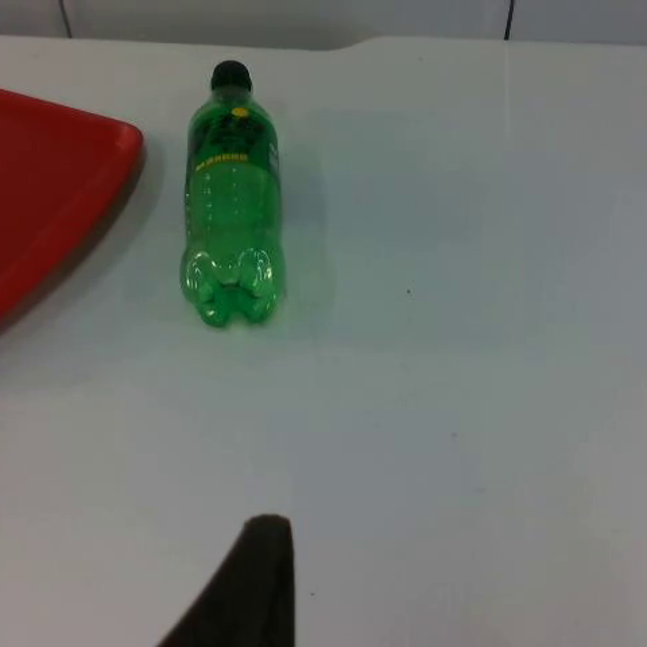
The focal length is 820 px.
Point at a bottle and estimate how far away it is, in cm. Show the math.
Position in the image: (232, 268)
Opposite edges: (185, 194), (279, 194)
Apparent size = 279 - 185 = 94 px
True size ≈ 6.0 cm
Distance = focal length * true size / apparent size = 820 * 6.0 / 94 = 52.3 cm
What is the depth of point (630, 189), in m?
0.597
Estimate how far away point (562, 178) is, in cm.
60.7
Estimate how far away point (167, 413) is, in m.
0.472
